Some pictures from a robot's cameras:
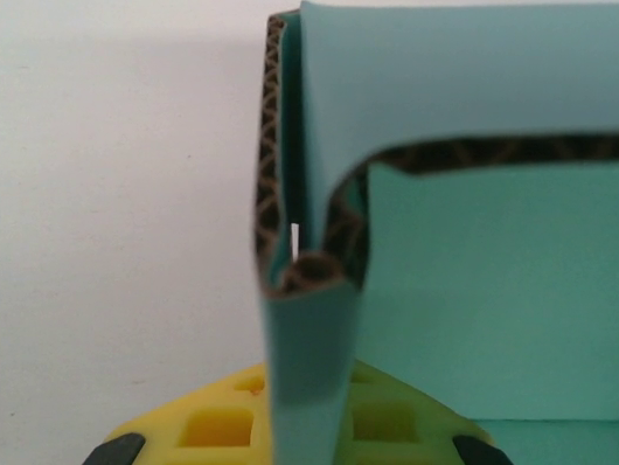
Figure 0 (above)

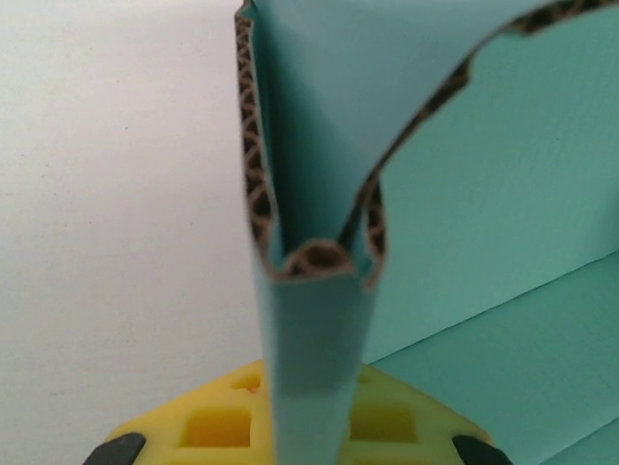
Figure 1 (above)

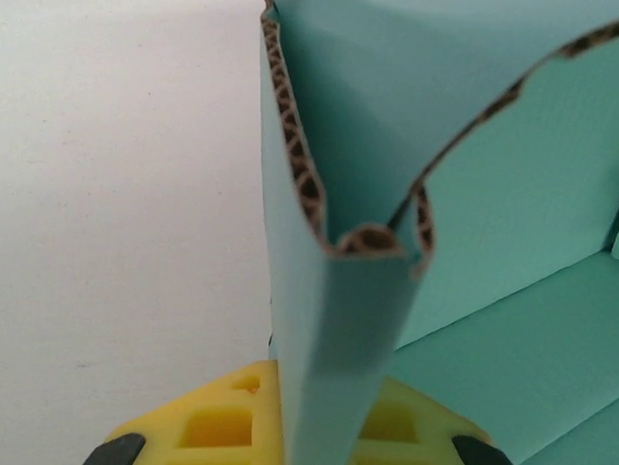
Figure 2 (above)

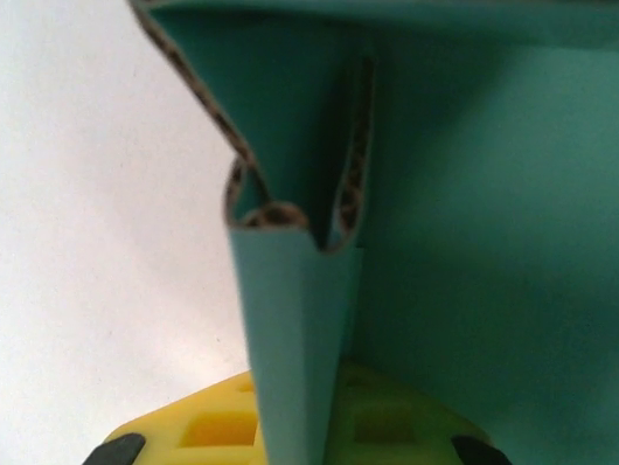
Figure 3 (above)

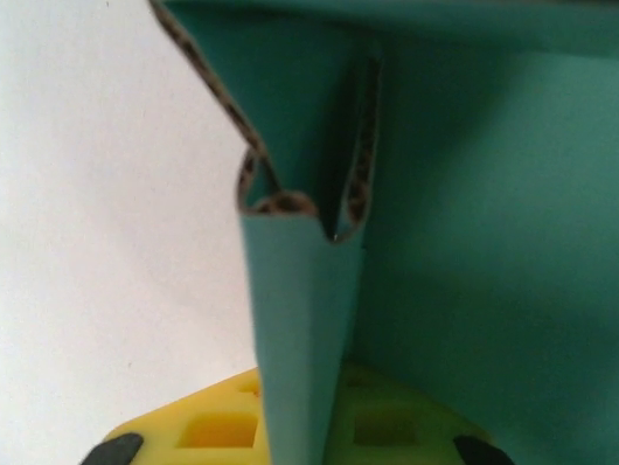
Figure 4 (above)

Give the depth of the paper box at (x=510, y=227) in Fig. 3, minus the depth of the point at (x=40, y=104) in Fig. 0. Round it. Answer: -12 centimetres
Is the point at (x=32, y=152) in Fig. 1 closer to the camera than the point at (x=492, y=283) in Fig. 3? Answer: Nope
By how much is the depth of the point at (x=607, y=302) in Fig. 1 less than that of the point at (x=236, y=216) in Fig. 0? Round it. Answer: 4 centimetres
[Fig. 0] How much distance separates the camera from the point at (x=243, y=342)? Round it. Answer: 17 centimetres
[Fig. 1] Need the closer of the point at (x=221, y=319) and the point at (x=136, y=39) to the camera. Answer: The point at (x=221, y=319)
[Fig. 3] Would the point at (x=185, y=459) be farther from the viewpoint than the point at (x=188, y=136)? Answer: Nope
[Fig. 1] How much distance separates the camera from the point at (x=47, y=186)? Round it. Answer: 15 centimetres
